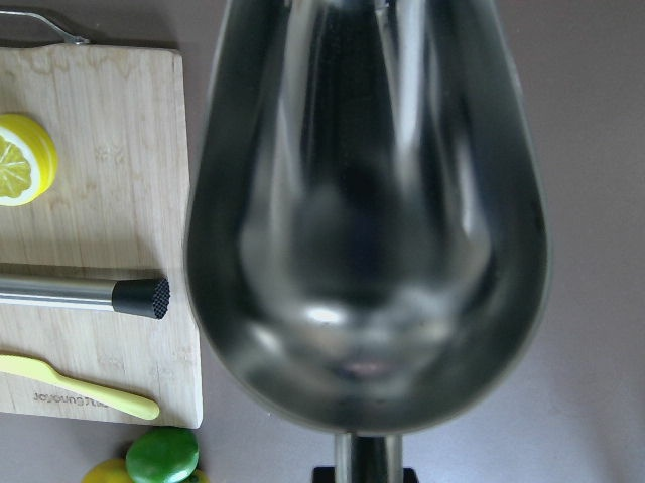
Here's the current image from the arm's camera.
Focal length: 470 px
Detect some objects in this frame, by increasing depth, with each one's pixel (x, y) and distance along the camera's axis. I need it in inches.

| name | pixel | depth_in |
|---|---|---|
| yellow lemon half | [28, 155] | 12.3 |
| metal muddler | [150, 298] | 13.6 |
| wooden cutting board | [115, 206] | 13.7 |
| yellow plastic knife | [23, 366] | 15.9 |
| green lime | [163, 454] | 16.5 |

